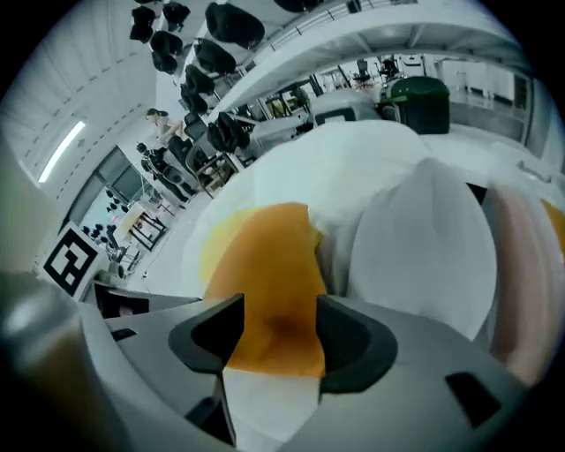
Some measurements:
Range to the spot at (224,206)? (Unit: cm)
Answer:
It's 58.0 centimeters away.
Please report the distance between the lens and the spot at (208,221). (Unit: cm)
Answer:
Somewhere near 56.8 centimeters.
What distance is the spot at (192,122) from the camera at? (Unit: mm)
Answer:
Approximately 1273 millimeters.
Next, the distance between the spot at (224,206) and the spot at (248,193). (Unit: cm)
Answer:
It comes to 12.4 centimeters.
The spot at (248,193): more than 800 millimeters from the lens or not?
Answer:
No.
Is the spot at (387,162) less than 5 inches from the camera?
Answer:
No.
